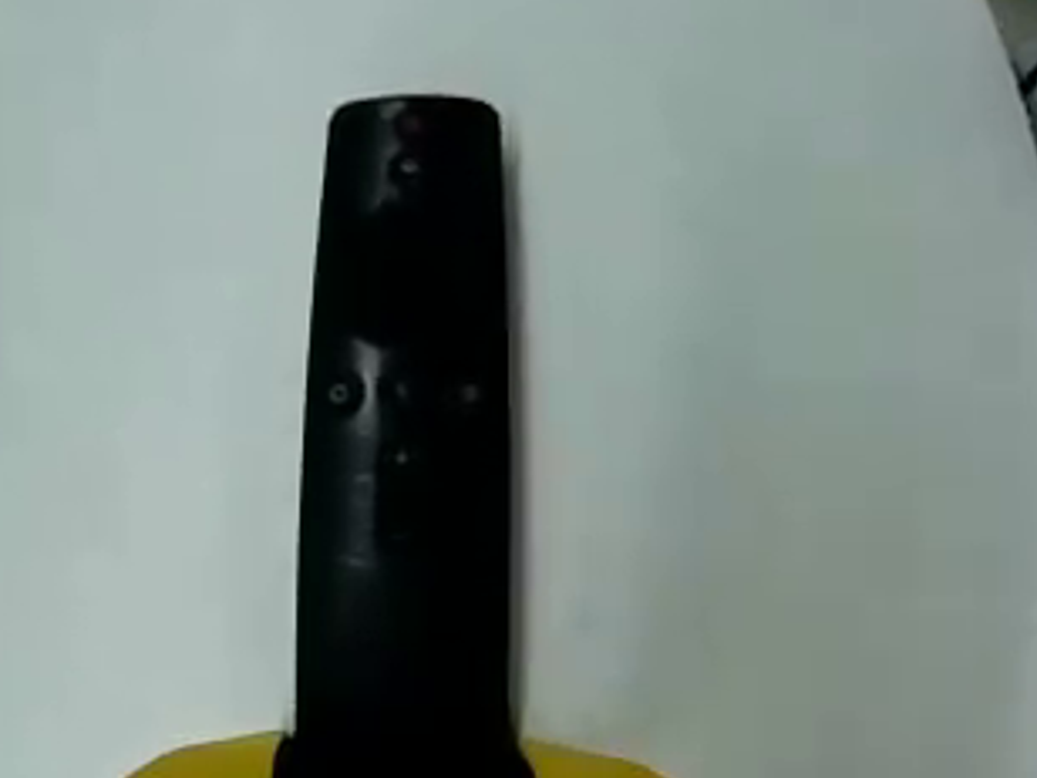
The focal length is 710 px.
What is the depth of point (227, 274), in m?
0.150
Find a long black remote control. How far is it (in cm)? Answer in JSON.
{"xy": [405, 503], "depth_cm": 11.3}
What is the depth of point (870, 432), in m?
0.134
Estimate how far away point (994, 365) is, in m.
0.136
